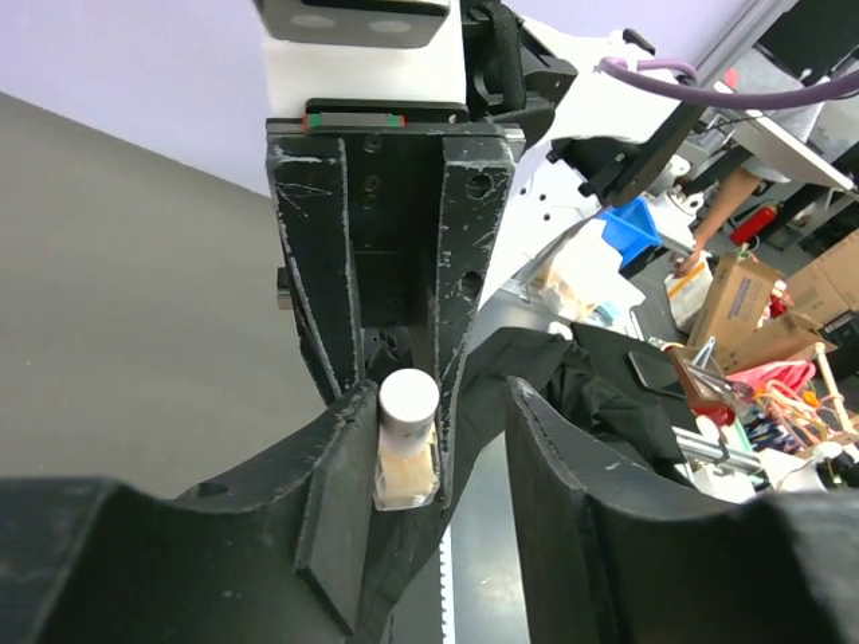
The cap @ (406,397) sits 1.4 cm from the gripper's fingertips.
